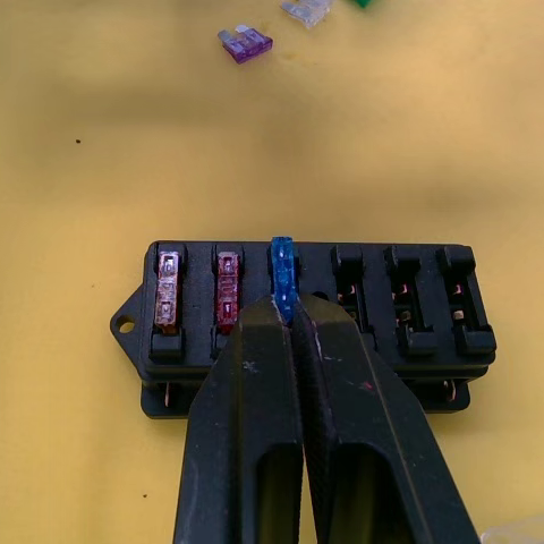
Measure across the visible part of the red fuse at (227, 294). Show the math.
True size ≈ 2.1 cm
Edges: (227, 333), (228, 252)
Size in the image = √((228 − 227)² + (333 − 252)²) = 81 px
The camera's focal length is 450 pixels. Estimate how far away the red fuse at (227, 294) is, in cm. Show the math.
Distance from the camera = focal length × true size ÷ size in the image = 450 × 2.1 ÷ 81 = 11.7 cm
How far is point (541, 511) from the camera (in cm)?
12.8
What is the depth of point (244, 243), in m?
0.12
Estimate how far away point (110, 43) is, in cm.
18.7
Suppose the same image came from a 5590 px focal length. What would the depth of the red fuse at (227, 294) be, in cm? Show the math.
Distance from the camera = focal length × true size ÷ size in the image = 5590 × 2.1 ÷ 81 = 144.9 cm
